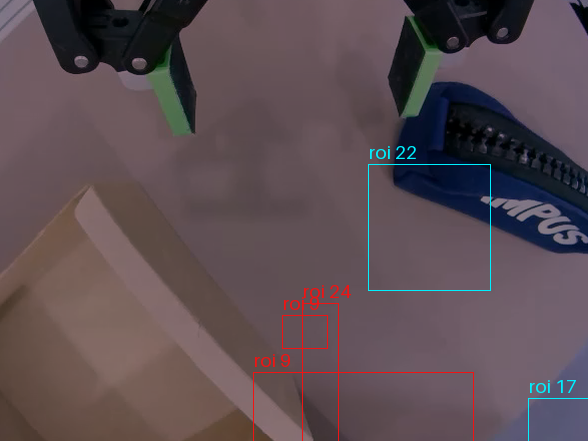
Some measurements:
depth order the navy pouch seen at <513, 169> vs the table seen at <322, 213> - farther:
table
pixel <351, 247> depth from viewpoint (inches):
10.2
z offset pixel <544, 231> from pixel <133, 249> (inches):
3.6
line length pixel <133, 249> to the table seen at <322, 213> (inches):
5.4
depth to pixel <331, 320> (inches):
10.4
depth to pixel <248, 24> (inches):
9.2
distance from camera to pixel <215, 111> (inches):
9.4
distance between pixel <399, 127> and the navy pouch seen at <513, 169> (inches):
3.9
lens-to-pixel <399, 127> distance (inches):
10.0
